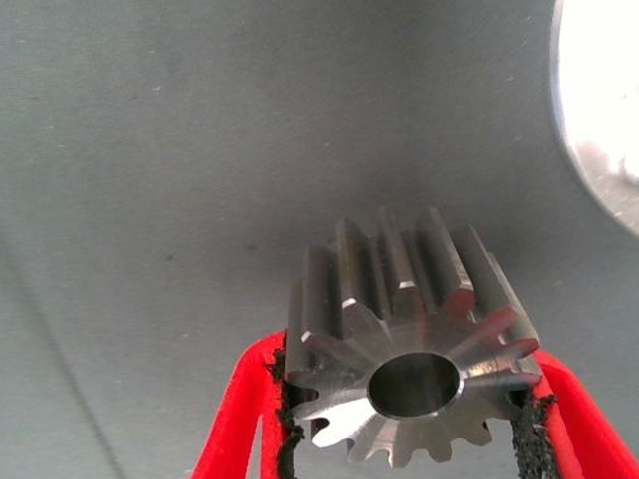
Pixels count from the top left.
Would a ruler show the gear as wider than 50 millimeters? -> No.
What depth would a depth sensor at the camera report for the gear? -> 75 millimeters.
